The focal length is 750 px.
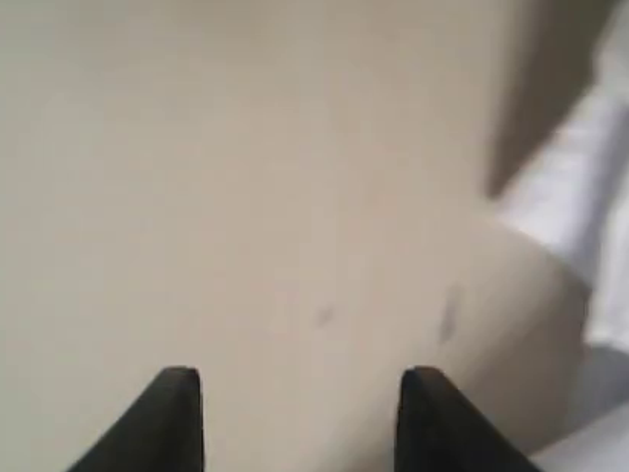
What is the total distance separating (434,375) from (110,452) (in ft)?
0.161

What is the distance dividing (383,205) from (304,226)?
2.3cm

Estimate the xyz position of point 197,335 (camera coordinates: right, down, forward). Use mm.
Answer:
(-31, 26, 200)

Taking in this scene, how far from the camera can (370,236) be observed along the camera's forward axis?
0.677ft

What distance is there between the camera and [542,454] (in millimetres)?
189

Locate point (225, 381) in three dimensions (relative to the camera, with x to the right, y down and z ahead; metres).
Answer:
(-0.024, 0.038, 0.200)

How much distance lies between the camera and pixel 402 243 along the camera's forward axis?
0.681 ft

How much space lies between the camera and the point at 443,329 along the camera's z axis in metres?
0.208

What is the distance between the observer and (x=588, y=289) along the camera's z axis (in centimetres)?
21.3

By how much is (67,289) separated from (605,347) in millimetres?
145

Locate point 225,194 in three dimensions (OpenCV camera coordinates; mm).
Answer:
(-24, -11, 202)

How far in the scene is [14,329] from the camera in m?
0.195

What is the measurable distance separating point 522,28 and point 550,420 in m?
0.110

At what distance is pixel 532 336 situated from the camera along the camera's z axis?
0.211 meters

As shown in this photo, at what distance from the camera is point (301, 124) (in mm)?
205

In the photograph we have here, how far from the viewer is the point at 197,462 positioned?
11.1 cm

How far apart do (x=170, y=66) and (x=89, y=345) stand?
0.253 ft

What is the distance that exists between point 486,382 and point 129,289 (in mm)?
100
